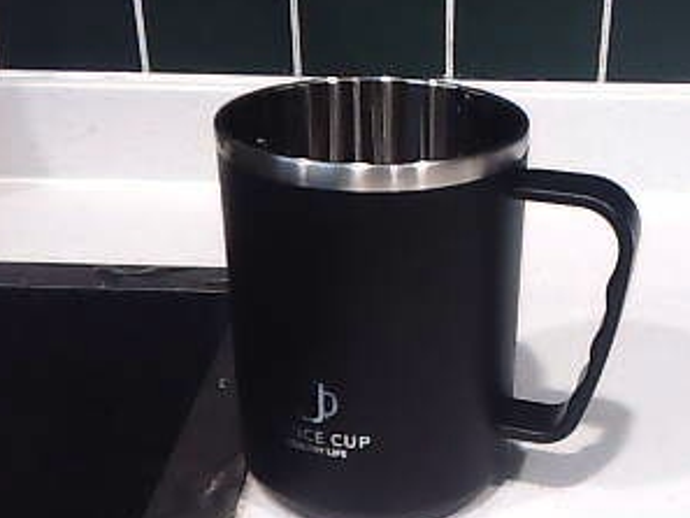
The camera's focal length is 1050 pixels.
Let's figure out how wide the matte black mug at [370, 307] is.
Approximately 10.6 cm.
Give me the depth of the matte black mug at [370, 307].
I'd say 26.2 cm.
